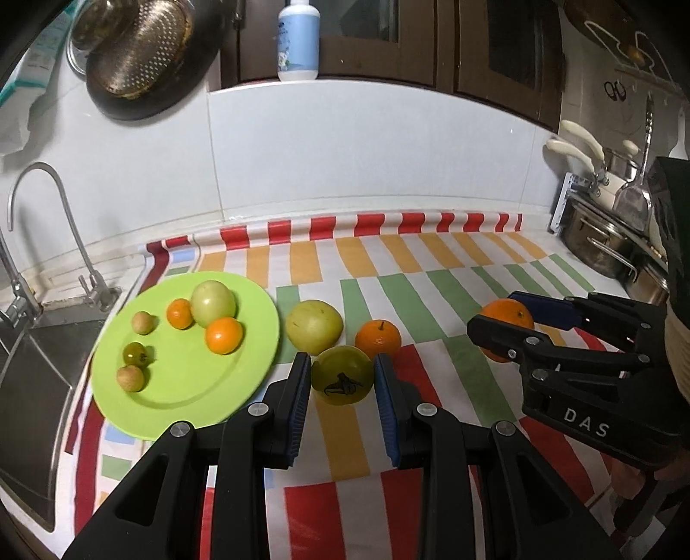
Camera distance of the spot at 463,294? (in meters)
0.31m
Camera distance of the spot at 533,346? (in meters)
0.10m
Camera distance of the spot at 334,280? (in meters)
0.33m
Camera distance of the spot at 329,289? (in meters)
0.31m
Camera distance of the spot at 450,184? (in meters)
0.41m
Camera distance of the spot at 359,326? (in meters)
0.27m
